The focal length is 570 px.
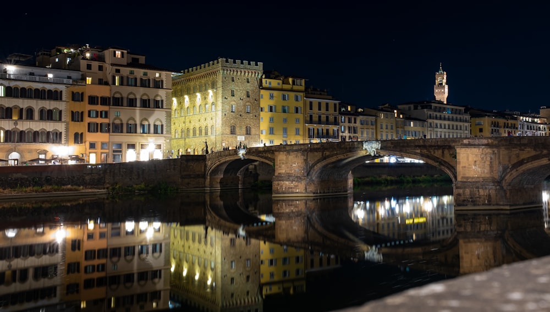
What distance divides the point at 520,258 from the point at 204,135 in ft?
191

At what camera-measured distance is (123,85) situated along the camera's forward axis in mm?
63375

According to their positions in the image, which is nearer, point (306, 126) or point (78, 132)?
point (78, 132)

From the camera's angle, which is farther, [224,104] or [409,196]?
[224,104]

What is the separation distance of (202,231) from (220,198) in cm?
1995

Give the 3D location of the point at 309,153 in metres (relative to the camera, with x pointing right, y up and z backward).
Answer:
(2.93, 0.18, -47.72)

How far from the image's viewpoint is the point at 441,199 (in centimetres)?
4809

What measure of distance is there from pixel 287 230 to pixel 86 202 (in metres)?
22.0

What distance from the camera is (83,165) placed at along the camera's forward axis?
52562 mm

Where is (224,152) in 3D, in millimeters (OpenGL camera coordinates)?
(-5048, 382, -56469)

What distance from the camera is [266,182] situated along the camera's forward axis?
212ft

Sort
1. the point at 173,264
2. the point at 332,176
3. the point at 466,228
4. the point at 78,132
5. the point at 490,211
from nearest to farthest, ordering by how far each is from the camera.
the point at 173,264 → the point at 466,228 → the point at 490,211 → the point at 332,176 → the point at 78,132

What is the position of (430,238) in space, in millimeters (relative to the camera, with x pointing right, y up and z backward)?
(7474, -3969, -27375)

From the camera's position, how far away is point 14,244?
84.3 ft

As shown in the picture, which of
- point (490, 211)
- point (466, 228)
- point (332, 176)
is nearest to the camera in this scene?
point (466, 228)

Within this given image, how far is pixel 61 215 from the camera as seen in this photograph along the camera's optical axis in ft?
120

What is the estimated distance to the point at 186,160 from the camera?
58188 mm

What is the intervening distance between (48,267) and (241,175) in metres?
42.3

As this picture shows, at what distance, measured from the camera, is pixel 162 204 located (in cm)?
4497

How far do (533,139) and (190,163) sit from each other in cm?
3447

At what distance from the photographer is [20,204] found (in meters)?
42.6

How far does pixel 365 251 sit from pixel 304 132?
183 ft

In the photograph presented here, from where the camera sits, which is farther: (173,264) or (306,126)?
(306,126)
